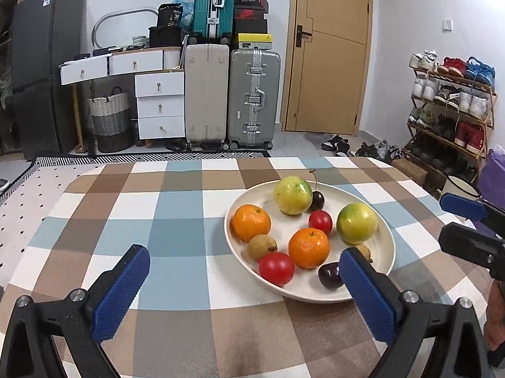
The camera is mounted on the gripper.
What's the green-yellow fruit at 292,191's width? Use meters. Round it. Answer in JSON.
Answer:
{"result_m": 0.06}
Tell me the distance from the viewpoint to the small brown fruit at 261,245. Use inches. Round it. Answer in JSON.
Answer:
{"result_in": 11}
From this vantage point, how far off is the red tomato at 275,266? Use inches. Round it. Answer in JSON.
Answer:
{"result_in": 9}
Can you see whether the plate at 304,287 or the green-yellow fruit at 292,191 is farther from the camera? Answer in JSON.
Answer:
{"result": "green-yellow fruit"}
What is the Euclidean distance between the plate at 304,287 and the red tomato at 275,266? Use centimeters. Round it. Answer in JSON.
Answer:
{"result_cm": 5}
